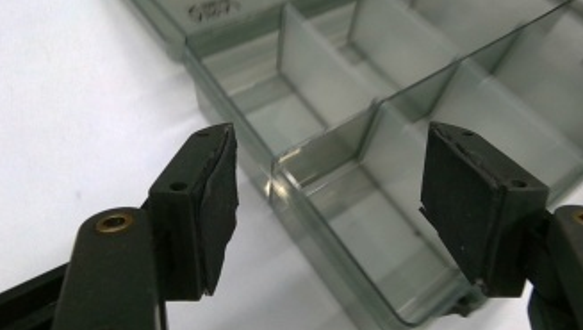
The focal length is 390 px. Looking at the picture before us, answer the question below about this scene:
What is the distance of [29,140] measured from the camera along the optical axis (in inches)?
6.64

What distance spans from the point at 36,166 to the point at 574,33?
0.271m

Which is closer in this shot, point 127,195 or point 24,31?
point 127,195

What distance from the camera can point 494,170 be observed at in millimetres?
76

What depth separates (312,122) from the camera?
0.187 metres

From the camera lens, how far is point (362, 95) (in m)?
0.151

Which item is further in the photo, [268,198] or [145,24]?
[145,24]

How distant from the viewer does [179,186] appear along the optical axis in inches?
2.98

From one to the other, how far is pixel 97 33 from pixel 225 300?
155mm

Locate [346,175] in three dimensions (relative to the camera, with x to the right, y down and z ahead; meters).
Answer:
(0.025, 0.005, 0.172)

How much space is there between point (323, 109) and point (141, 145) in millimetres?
83

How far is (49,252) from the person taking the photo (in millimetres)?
146

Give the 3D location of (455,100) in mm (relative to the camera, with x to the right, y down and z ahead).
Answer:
(75, -29, 172)

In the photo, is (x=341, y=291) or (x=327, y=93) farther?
(x=327, y=93)

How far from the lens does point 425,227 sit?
161 mm

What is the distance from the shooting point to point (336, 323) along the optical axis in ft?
0.465

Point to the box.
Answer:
[464, 118]

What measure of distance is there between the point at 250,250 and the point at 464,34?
16.0cm
